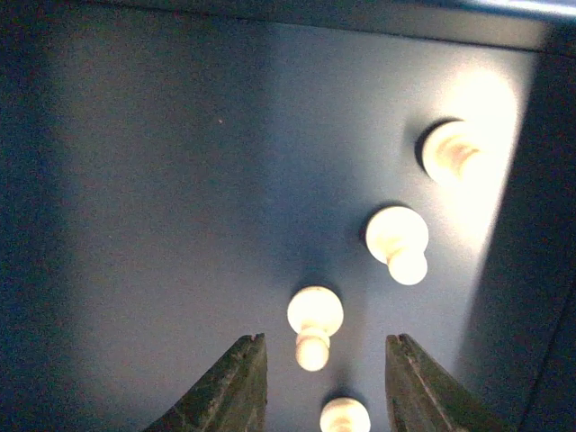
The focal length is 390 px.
### Work out how far the point at [535, 309] is from the white pawn at [312, 324].
0.065 metres

### Check which of the point at [54, 281] and the point at [317, 44] is farther from the camera.
The point at [54, 281]

### How much is the distance from the point at [319, 236] to the point at [317, 44]?
0.049 metres

### i need the depth for the white pawn at [312, 324]
0.106 metres

### Say the depth of the point at [535, 309].
0.107 metres

